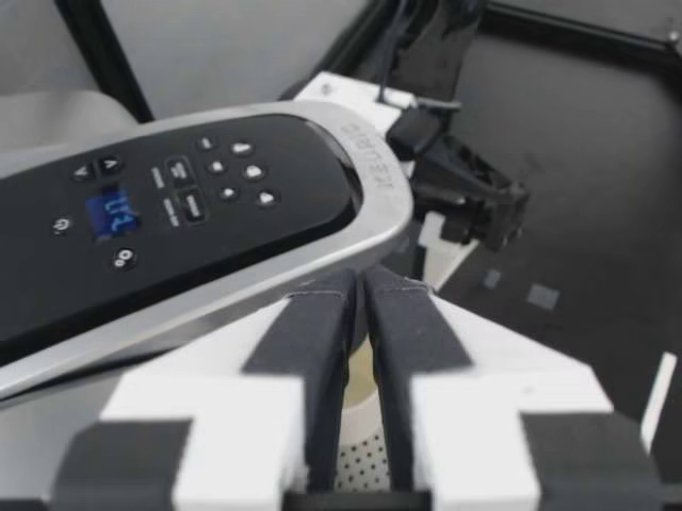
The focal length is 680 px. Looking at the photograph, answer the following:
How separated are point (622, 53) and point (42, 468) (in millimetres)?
664

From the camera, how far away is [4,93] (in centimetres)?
41.0

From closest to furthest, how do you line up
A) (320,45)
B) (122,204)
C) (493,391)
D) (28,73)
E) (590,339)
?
(493,391)
(122,204)
(28,73)
(590,339)
(320,45)

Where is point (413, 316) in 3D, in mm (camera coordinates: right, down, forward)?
(7, 9, 91)

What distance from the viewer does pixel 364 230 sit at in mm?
276

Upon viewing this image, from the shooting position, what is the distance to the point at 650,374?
51.9cm

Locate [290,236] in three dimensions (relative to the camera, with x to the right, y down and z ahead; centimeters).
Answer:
(-2.8, -0.6, 26.7)

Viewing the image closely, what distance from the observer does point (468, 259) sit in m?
0.595

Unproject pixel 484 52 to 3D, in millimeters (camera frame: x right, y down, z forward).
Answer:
(129, -211, 722)

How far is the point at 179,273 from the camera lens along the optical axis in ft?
0.829

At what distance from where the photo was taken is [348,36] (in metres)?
0.720

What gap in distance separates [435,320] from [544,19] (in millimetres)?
696

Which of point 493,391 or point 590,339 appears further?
point 590,339

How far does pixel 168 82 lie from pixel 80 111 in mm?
200

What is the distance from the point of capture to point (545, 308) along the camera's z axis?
1.835 feet

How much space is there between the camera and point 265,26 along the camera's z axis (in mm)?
608

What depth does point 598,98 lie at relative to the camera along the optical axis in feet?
2.208

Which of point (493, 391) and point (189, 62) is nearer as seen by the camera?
point (493, 391)

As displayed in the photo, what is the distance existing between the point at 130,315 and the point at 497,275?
0.390 meters

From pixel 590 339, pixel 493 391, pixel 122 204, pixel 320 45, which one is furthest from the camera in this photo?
pixel 320 45

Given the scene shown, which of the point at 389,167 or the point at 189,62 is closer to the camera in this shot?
the point at 389,167

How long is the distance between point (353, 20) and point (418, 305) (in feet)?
2.229

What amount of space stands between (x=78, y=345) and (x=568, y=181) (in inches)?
19.34
